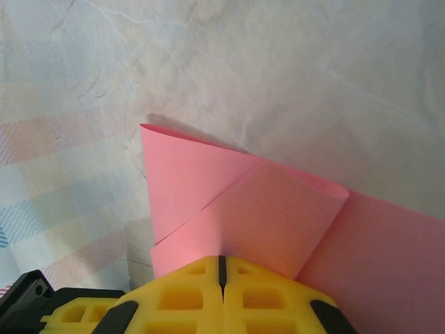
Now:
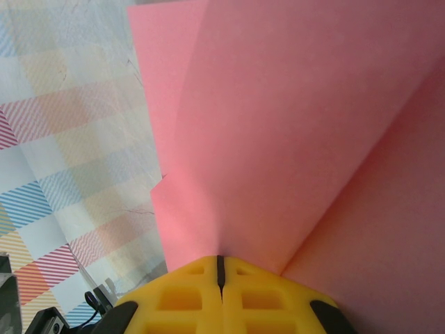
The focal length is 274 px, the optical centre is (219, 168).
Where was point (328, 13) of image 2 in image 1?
[262, 167]
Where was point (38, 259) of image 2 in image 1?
out of view
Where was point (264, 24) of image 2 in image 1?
[227, 159]
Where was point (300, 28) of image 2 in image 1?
[248, 169]
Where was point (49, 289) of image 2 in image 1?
out of view
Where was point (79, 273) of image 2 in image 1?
hidden
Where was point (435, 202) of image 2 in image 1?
[320, 275]
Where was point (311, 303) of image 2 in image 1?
on the gripper
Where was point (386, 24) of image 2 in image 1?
[290, 182]
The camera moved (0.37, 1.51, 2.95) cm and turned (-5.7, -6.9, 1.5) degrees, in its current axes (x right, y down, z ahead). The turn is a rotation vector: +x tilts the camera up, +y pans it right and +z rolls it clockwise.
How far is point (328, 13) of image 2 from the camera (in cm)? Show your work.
Same point in image 1: (262, 167)
Lens distortion: small
Corrected for the turn = (262, 167) rotated by (5.7, 6.9, -1.5) degrees = (297, 138)
Parallax in y = 138 - 13 = 125 px
Pixels from centre = 138 - 168 = -30 px
Depth = (focal length · move down - pixels from centre · move ahead) / parallax = (274 · 1.51 - (-30) · 2.95) / 125 = (413.74 - (-88.5)) / 125 = 502.24 / 125 = 4.0 cm
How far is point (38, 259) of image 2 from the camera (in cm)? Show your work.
Same point in image 1: out of view, so can't triangulate
Estimated depth ≈ 62.6 cm
